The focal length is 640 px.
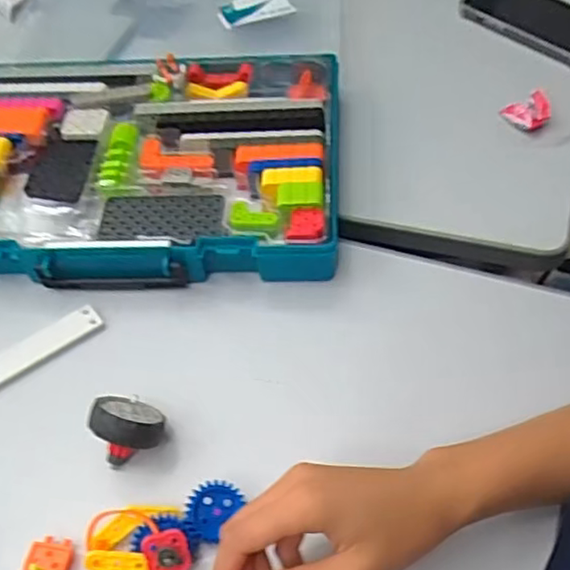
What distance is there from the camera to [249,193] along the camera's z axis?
0.59m

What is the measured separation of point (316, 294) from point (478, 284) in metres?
0.13

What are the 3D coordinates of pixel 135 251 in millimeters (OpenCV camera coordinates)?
(-116, -22, 510)

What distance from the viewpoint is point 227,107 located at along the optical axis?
0.62 m

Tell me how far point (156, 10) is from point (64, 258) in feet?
1.28

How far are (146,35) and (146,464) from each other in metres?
0.55

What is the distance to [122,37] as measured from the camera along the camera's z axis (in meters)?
0.82

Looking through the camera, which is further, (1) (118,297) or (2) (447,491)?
(1) (118,297)

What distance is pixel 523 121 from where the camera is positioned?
627mm

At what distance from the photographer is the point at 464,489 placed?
0.33 meters

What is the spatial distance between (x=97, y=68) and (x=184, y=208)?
0.754 ft

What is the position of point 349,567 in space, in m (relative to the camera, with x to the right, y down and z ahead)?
(0.033, 0.144, 0.307)

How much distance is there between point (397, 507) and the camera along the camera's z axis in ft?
1.03

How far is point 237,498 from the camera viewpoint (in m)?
0.39

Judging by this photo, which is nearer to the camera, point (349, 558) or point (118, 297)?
point (349, 558)

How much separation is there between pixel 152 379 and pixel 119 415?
0.198 ft

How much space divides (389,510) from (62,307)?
1.069 feet

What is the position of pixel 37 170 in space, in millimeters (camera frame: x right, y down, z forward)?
(-217, -95, 588)

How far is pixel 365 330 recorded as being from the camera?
1.646ft

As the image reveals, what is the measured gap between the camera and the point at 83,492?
0.43m
